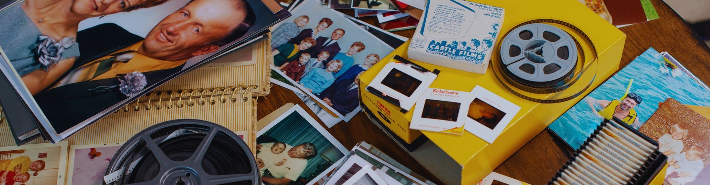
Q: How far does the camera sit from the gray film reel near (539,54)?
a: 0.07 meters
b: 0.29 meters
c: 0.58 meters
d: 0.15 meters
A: c: 0.58 meters
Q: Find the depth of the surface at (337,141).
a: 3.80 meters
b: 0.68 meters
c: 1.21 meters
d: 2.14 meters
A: b: 0.68 meters
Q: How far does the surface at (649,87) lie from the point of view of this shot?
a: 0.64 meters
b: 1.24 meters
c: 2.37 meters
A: a: 0.64 meters
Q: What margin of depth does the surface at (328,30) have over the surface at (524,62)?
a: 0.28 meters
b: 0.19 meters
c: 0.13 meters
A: b: 0.19 meters
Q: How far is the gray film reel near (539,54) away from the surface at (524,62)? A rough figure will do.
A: 0.02 meters
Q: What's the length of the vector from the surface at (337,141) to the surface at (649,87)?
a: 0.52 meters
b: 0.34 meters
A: b: 0.34 meters
